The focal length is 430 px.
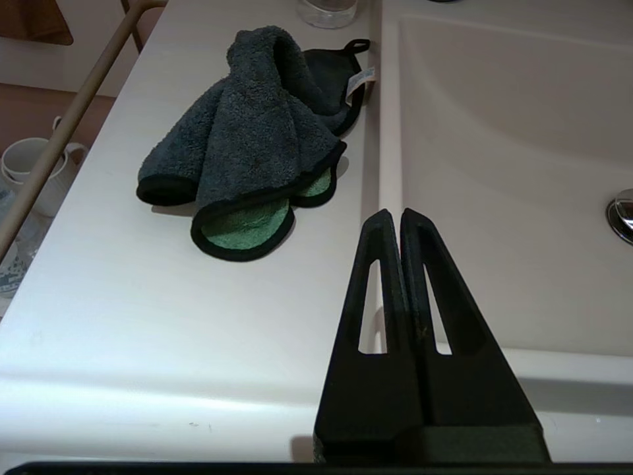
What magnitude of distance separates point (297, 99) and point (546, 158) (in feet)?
0.962

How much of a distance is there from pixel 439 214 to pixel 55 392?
1.027 ft

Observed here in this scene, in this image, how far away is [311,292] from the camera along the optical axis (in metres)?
0.308

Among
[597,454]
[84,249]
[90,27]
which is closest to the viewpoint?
[597,454]

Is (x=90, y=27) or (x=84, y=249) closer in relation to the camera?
(x=84, y=249)

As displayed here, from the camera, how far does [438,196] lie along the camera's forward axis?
39.9cm

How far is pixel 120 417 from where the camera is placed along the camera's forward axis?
0.255 m

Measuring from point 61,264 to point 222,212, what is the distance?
117 mm

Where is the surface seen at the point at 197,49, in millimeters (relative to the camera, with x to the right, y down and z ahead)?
(-124, -198, 468)

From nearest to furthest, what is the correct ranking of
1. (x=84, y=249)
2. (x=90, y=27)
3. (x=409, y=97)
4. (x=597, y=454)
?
(x=597, y=454) < (x=84, y=249) < (x=409, y=97) < (x=90, y=27)

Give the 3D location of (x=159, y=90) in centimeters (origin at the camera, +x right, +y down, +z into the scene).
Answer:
(-14.9, -14.1, 42.9)

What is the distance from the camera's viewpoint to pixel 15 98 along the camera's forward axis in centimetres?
71.9

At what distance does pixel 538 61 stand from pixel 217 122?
335mm

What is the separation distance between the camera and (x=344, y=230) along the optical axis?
0.341 metres

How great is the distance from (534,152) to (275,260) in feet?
1.061

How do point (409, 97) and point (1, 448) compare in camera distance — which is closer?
point (1, 448)

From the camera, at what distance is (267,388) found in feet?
0.873

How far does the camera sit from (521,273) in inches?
14.08

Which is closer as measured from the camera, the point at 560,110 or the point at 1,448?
the point at 1,448

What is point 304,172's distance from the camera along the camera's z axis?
338 mm

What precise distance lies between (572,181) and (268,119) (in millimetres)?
331

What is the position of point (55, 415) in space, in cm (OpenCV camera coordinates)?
(-14.7, 10.1, 25.6)

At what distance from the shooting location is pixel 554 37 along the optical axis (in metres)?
0.409
